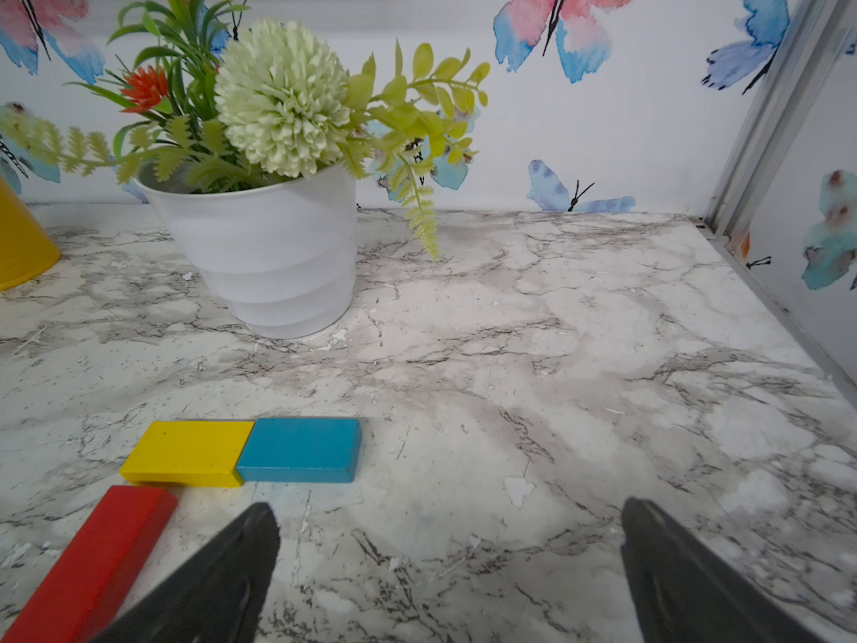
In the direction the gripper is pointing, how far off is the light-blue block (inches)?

3.2 inches

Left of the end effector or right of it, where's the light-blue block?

left

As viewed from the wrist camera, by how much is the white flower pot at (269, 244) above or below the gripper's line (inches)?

up by 1.2 inches

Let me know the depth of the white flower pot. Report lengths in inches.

8.3 inches

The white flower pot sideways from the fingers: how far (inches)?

left by 4.0 inches

